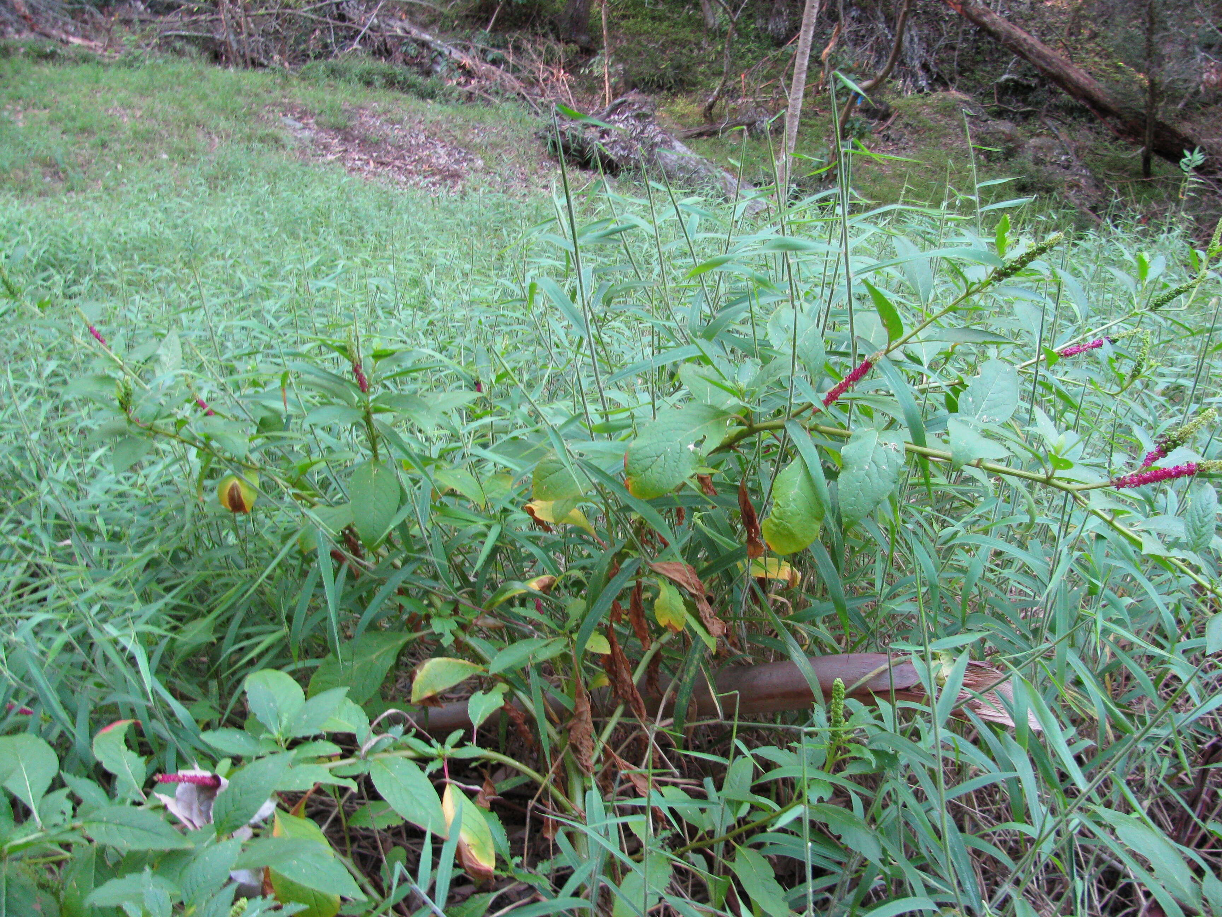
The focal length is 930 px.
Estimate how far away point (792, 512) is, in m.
0.885
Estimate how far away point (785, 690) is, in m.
1.118
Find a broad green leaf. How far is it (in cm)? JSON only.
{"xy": [301, 865], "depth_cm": 78.3}
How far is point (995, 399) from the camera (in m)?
0.920
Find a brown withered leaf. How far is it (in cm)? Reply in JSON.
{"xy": [582, 729], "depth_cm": 104.1}
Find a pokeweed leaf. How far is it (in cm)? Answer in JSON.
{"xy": [359, 665], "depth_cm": 105.6}
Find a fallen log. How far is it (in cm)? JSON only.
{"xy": [798, 692], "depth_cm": 111.0}
